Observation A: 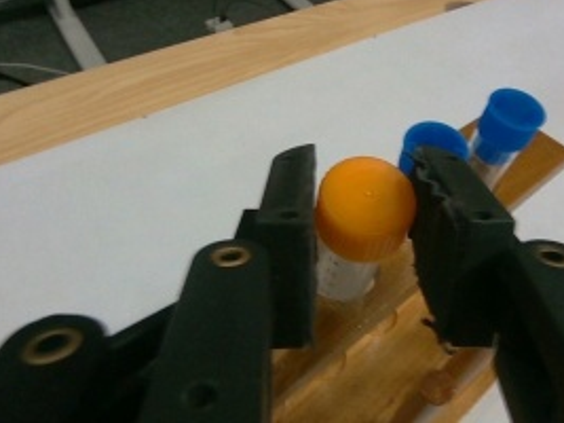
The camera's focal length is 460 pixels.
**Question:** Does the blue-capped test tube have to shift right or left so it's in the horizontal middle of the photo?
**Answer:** left

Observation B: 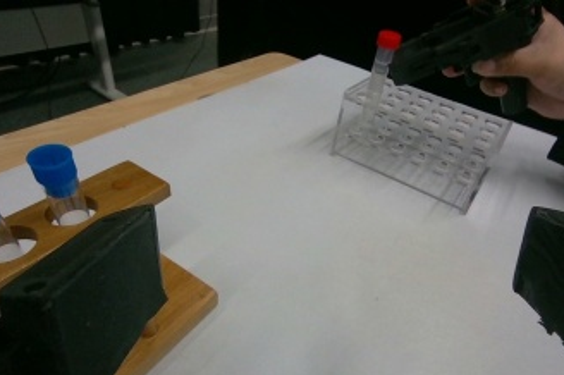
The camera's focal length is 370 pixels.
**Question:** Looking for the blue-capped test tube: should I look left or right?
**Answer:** left

